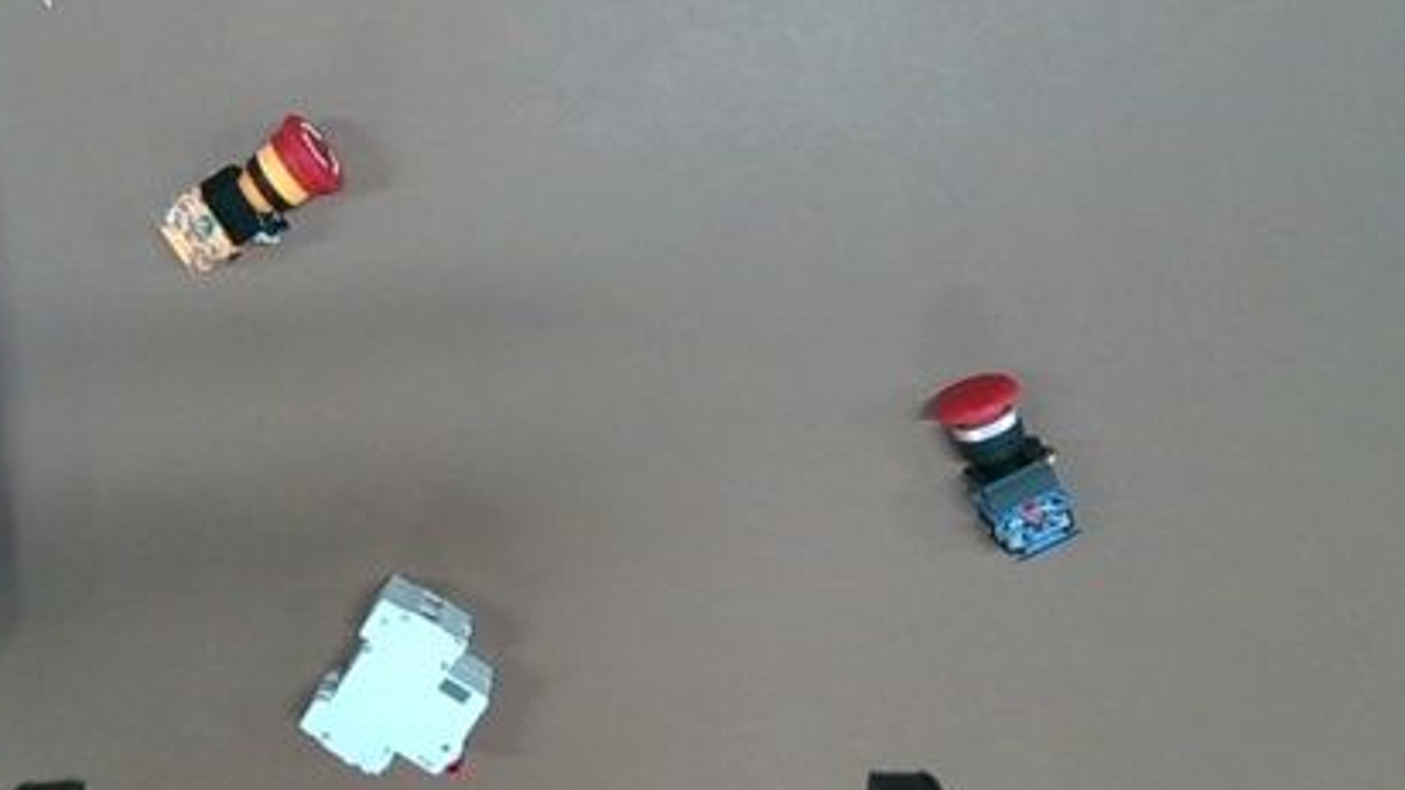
Prompt: Measure the width of the white block at (394, 678) from the image.
Options: 104 mm | 65 mm | 270 mm | 168 mm
Response: 65 mm

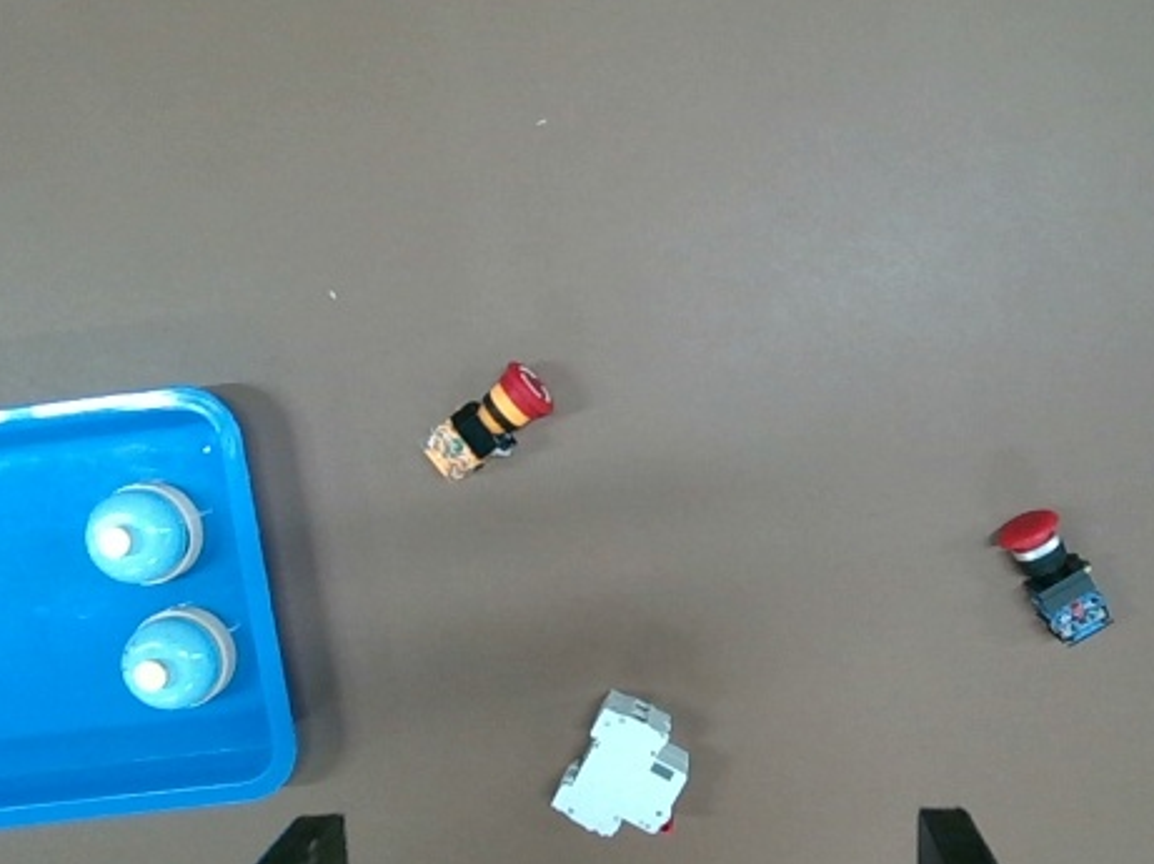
Prompt: Measure the width of the white breaker at (622, 767) from the image.
Options: 127 mm | 65 mm | 250 mm | 33 mm
Response: 65 mm

